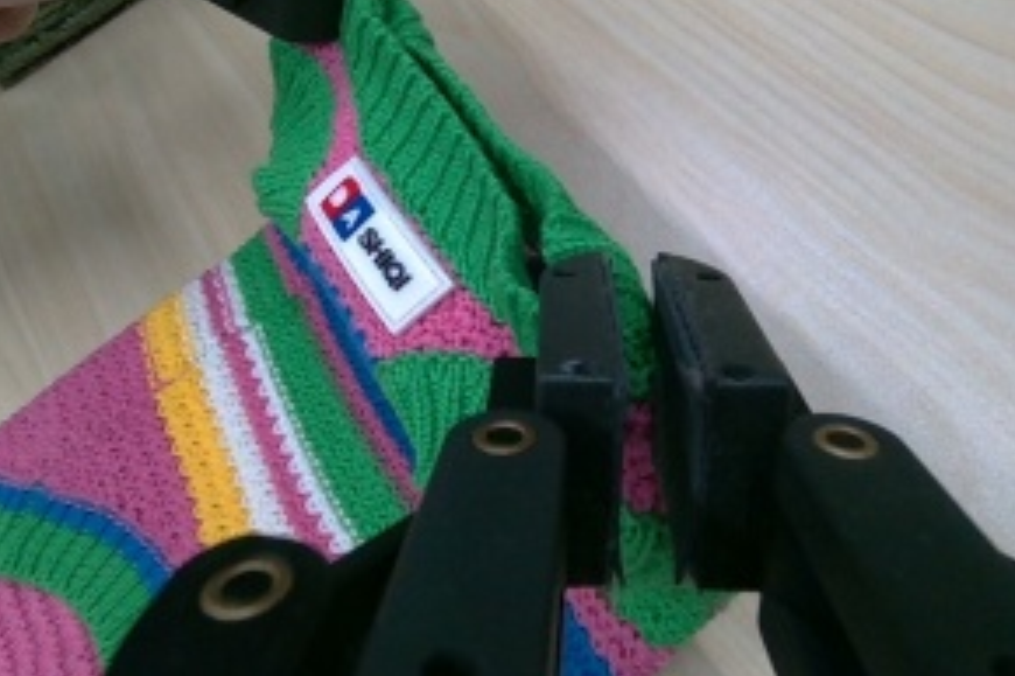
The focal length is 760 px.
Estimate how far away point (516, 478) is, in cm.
6.4
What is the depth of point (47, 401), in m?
0.214
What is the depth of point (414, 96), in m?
0.141
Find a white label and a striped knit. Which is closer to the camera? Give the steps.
White label: at (390, 264), depth ≈ 12.5 cm
Striped knit: at (257, 415), depth ≈ 19.8 cm
Compare the depths: 12.5 < 19.8
Closer to the camera: white label
